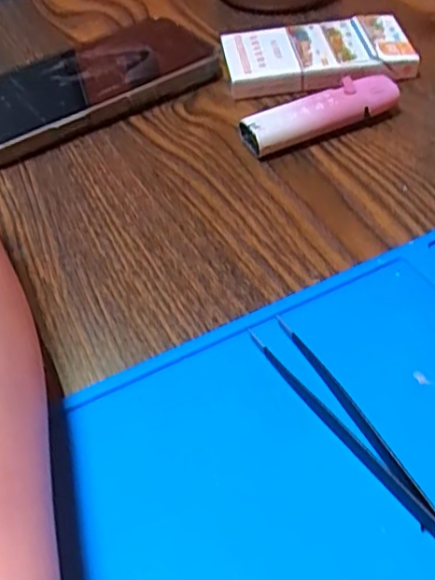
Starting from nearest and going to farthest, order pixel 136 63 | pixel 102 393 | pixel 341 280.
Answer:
1. pixel 102 393
2. pixel 341 280
3. pixel 136 63

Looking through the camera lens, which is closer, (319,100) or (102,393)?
(102,393)

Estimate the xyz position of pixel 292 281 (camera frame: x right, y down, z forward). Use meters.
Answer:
(0.031, -0.003, 0.260)

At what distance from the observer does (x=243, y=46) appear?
375 mm

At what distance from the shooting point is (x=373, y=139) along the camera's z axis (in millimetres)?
325

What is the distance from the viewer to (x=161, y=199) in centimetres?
30.3

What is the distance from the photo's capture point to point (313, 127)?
323mm

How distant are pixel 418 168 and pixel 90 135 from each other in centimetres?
17.2

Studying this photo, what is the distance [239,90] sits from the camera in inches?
13.95

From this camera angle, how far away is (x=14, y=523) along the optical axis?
151 mm

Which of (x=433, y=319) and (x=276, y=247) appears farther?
(x=276, y=247)

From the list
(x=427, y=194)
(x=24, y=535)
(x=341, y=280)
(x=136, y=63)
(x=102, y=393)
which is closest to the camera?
(x=24, y=535)

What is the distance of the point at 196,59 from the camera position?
1.216 feet

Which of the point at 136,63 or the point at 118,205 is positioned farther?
the point at 136,63

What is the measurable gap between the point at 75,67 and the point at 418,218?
214 mm

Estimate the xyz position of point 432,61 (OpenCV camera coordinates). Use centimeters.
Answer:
(12.7, -13.4, 37.8)

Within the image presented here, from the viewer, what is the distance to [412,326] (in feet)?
0.758

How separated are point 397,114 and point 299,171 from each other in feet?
0.225

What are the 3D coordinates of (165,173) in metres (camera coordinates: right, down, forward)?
(-0.025, -0.057, 0.320)

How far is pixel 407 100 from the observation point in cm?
34.8

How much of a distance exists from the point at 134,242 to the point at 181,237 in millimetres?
21

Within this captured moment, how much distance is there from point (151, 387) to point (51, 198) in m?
0.126

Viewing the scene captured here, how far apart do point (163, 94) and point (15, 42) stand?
13.4cm
